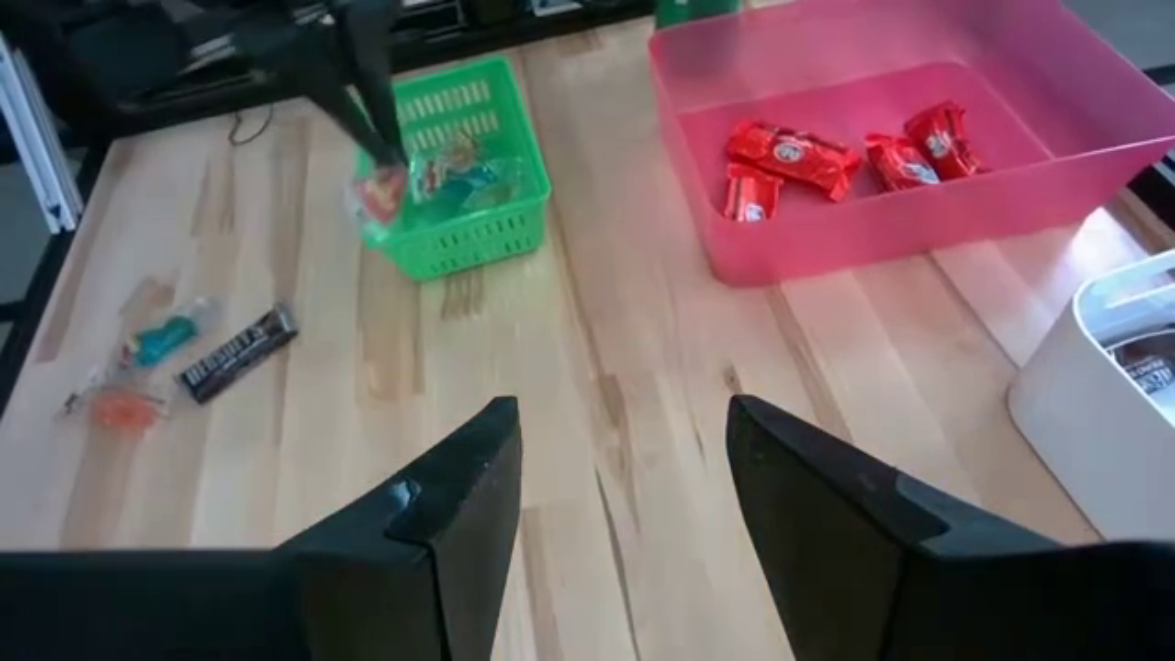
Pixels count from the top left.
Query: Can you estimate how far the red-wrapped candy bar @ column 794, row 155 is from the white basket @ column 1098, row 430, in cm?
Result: 22.7 cm
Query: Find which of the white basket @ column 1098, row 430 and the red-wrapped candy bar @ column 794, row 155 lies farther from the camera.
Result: the red-wrapped candy bar
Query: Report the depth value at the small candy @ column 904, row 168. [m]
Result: 0.373 m
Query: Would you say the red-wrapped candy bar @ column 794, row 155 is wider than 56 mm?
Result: no
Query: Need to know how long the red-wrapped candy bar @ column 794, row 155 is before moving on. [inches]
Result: 3.3 in
